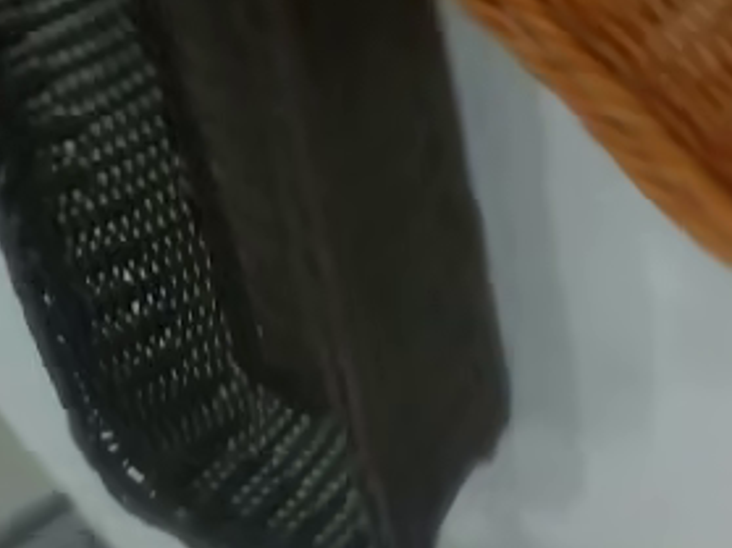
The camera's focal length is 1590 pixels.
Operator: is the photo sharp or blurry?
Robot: fairly blurry
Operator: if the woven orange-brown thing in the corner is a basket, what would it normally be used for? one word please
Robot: storage
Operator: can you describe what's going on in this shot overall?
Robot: it's a soft close-up with a big dark piece running down the left half, with a black mesh-like section beside it. an orange-brown, woven-looking thing pokes in at the top right. behind them is a plain pale grey surface.
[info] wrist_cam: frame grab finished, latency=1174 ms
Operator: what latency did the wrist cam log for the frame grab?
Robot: 1174 ms
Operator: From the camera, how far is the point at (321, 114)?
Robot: 43.9cm
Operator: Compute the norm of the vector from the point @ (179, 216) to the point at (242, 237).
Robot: 2.8cm
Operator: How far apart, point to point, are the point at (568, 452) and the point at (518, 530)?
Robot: 5.8cm
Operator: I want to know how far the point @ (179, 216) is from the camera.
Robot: 65.1cm
